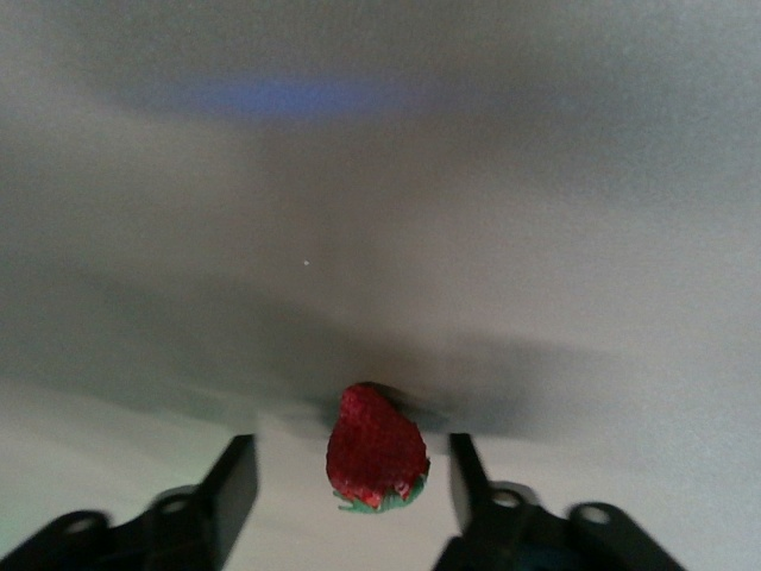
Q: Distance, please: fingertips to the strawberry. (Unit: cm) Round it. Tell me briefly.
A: From the fingertips, the distance to the strawberry comes to 3 cm.
